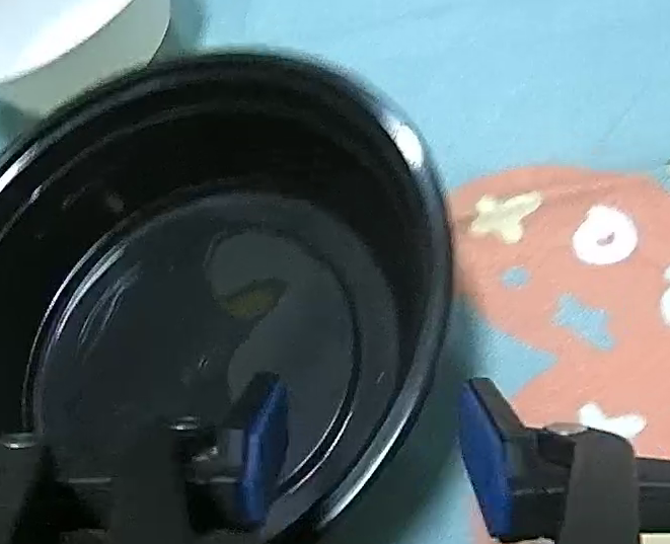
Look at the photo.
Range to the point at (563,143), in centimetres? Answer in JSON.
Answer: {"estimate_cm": 22}
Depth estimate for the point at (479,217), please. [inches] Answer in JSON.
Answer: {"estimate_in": 9}
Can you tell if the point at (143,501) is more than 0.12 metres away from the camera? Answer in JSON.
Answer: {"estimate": false}
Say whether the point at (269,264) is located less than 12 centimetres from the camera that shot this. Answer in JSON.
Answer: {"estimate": false}
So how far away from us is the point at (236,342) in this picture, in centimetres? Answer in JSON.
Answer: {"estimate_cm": 19}
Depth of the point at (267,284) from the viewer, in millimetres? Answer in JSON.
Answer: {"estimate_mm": 195}
